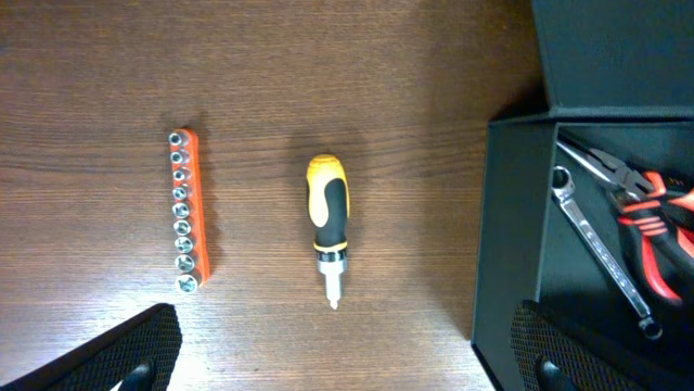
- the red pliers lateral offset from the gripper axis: 21.4 cm right
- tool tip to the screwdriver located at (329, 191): 14.9 cm
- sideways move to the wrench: 15.6 cm right
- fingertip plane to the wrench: 16.3 cm
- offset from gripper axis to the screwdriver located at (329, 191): 1.3 cm left, then 3.0 cm down
